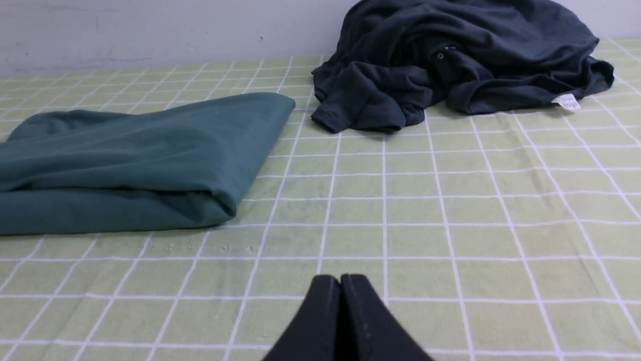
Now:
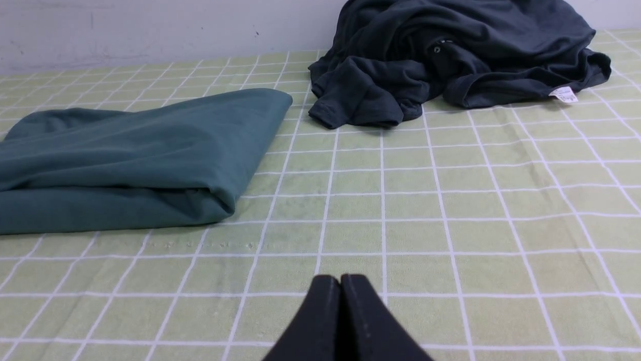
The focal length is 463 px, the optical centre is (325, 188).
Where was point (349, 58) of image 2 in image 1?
[352, 63]
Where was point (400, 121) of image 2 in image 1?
[402, 126]
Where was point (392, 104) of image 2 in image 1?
[395, 109]
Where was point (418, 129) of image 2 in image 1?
[420, 134]
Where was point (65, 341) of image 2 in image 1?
[65, 343]
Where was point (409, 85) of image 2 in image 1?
[412, 90]
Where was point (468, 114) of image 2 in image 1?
[471, 120]
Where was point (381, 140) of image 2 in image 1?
[383, 144]
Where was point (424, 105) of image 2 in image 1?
[426, 110]
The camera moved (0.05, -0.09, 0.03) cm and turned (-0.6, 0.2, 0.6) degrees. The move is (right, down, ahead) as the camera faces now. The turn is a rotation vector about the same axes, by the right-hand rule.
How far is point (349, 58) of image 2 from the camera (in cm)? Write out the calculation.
Same point in image 1: (352, 63)
Lens distortion: small
Corrected for the turn = (352, 63) rotated by (0.6, -0.2, -0.6) degrees = (349, 58)
Parallax in x = 349 − 349 = 0 px, too small to triangulate
Estimated depth ≈ 53.7 cm
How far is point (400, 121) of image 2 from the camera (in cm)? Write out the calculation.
Same point in image 1: (402, 126)
Lens distortion: small
Corrected for the turn = (402, 126) rotated by (0.6, -0.2, -0.6) degrees = (400, 120)
Parallax in y = 120 − 121 = -1 px, too small to triangulate
Estimated depth ≈ 50.0 cm
